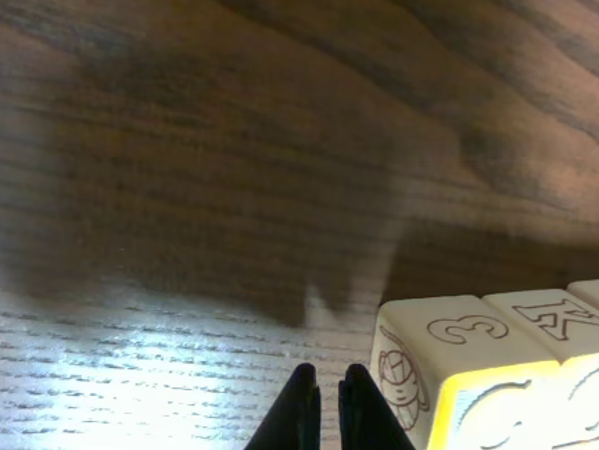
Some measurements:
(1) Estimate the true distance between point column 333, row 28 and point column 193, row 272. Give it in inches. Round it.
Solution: 2 in
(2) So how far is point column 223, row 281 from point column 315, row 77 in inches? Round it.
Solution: 2 in
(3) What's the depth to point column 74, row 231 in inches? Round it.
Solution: 3 in
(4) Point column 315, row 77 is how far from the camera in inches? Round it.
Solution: 4 in
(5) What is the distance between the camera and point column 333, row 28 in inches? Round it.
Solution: 3 in
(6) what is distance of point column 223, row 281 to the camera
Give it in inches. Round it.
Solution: 4 in
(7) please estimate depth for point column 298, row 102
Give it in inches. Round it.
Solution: 4 in
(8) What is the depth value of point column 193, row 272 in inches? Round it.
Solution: 4 in
